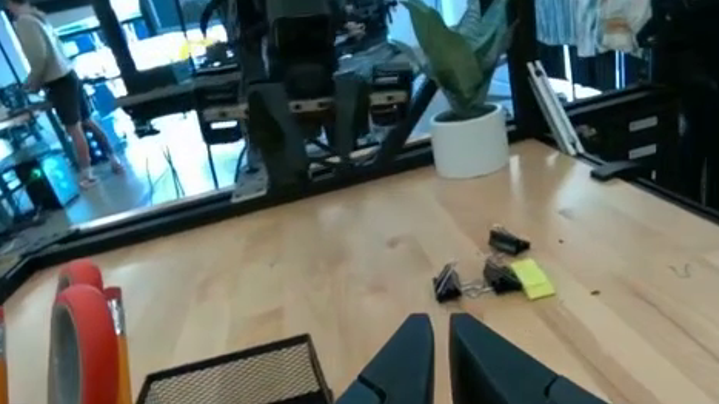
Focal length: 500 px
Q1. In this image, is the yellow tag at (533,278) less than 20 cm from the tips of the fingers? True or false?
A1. False.

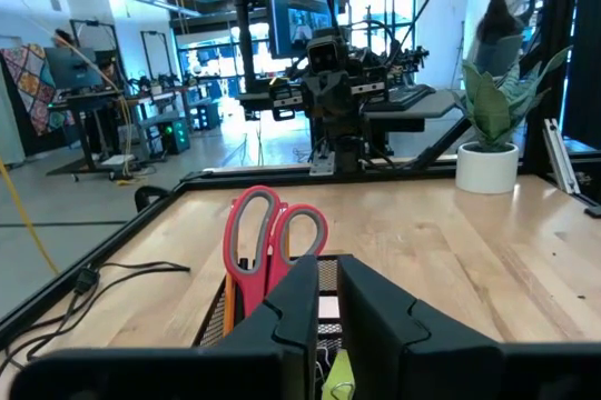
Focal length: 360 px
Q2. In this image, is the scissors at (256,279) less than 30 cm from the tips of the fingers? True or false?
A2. True.

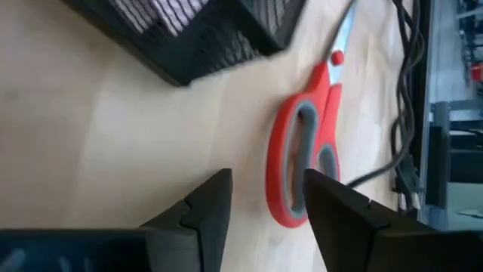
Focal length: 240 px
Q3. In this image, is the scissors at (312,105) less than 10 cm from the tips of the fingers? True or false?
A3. True.

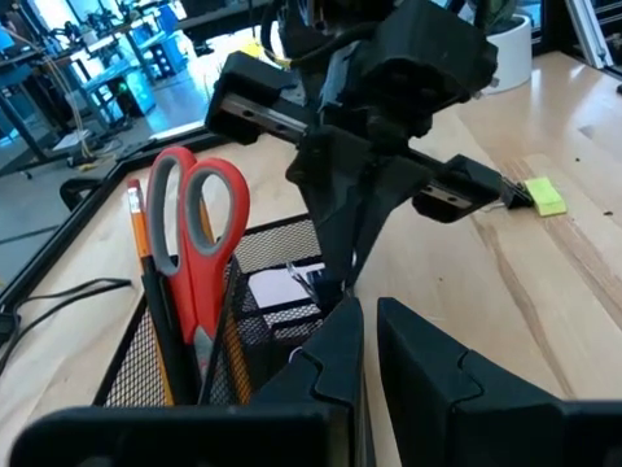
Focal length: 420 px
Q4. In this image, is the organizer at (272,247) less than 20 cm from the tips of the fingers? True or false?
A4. False.

